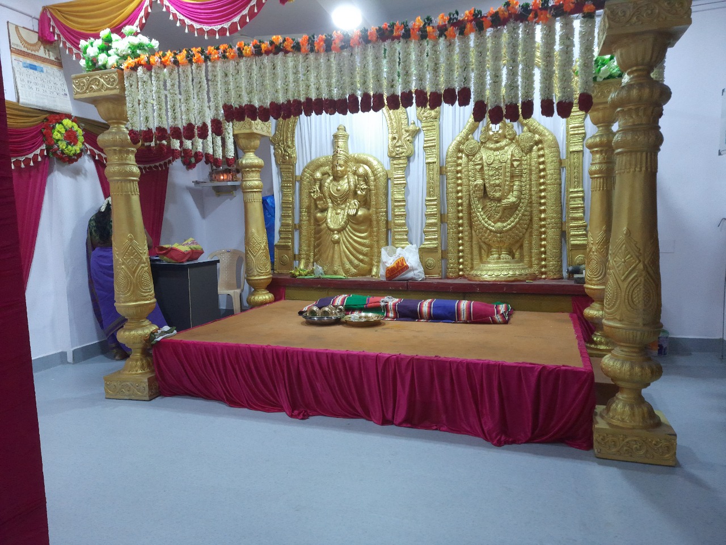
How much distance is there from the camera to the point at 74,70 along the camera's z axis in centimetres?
518

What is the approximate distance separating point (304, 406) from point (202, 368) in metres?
0.88

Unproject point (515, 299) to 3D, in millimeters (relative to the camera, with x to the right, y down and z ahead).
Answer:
(1495, 264, 5031)

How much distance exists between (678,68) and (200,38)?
5091mm

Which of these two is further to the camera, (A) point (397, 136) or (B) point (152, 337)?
(A) point (397, 136)

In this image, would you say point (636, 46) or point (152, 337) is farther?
point (152, 337)

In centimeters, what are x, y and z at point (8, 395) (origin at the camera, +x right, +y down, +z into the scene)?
(-59, 20, 85)

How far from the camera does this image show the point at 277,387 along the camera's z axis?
3.62 m

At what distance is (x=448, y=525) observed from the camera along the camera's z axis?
7.23 ft

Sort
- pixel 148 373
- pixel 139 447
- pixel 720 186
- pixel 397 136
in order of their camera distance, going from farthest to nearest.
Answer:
pixel 397 136
pixel 720 186
pixel 148 373
pixel 139 447

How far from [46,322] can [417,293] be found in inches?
145

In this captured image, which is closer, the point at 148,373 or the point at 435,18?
the point at 148,373

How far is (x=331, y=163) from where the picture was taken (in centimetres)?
610

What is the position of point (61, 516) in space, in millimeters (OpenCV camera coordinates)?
(-1386, 1120, 2355)

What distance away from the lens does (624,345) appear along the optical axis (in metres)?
2.72

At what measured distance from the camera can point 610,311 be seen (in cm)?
273

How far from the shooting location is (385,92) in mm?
3295

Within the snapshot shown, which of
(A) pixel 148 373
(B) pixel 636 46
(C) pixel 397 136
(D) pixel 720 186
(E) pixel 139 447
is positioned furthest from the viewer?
(C) pixel 397 136

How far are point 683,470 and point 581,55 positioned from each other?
2.25 metres

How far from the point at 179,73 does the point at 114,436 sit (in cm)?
254

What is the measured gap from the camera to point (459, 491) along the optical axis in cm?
248

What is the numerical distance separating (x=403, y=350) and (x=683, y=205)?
3359 mm

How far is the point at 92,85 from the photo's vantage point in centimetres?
376
